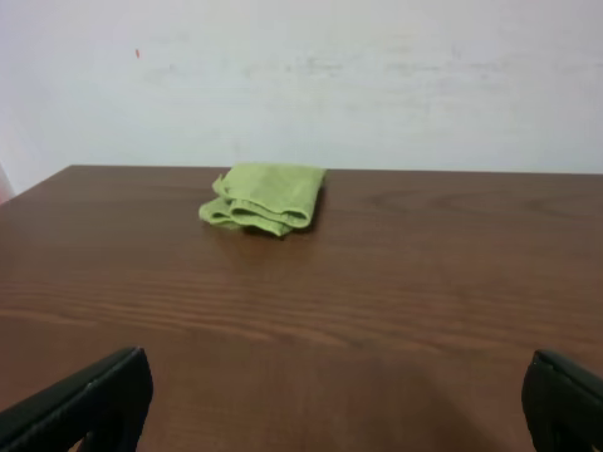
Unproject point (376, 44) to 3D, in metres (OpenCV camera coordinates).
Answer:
(0.104, -0.251, 0.557)

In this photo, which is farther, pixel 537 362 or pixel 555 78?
pixel 555 78

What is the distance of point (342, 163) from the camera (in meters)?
0.656

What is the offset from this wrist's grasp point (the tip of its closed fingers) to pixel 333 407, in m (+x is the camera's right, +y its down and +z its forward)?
(0.016, 0.090, 0.182)

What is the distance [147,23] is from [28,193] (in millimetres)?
312

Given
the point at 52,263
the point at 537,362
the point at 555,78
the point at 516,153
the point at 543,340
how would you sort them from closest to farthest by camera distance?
the point at 537,362 → the point at 543,340 → the point at 52,263 → the point at 555,78 → the point at 516,153

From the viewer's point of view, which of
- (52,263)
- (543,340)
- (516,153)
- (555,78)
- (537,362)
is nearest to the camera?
(537,362)

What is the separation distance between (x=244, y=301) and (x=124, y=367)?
0.297m

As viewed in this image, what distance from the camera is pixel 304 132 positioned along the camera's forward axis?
2.117ft

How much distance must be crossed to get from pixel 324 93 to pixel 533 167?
333 mm

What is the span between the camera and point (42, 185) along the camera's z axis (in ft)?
2.213

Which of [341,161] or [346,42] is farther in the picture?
[341,161]

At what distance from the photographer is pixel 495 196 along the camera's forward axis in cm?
51.6

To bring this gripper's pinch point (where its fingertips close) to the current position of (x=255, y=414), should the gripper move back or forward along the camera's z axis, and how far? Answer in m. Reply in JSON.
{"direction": "forward", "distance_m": 0.184}

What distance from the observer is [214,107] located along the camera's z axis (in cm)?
65.9

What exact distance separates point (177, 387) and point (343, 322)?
138 mm

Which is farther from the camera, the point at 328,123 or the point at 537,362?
the point at 328,123

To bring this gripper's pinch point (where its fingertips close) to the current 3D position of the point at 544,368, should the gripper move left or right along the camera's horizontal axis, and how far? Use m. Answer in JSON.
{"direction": "right", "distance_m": 0.045}

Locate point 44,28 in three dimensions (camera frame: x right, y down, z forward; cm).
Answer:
(-39.6, -30.6, 65.9)

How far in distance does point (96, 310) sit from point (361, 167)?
42.4cm

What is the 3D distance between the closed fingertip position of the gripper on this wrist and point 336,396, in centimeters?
20.9

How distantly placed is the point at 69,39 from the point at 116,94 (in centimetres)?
10.0

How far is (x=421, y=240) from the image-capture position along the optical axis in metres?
0.441

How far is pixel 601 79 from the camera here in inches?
20.10

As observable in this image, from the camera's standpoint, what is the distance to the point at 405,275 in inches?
15.41

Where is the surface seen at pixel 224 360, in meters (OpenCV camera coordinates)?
(-0.060, 0.105, 0.323)

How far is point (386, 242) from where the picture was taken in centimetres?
44.5
